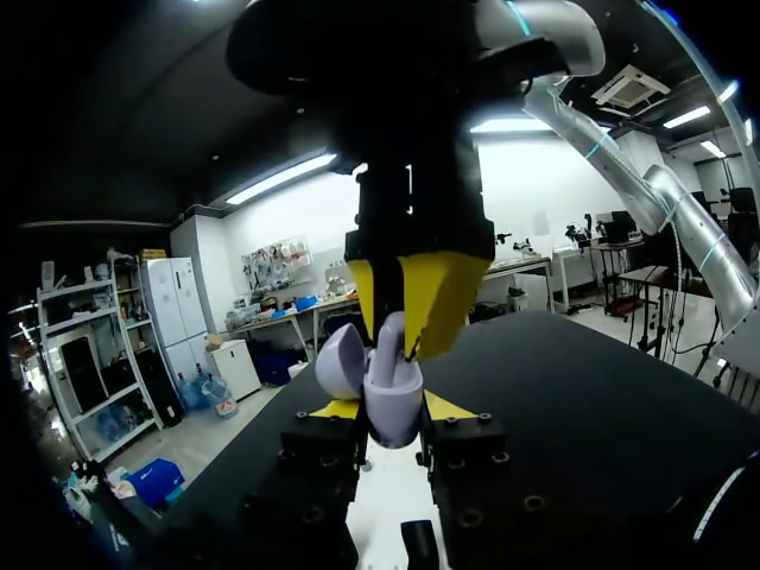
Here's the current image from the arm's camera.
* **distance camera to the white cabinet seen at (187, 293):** 2467 mm
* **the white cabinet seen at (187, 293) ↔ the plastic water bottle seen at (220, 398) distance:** 1652 mm
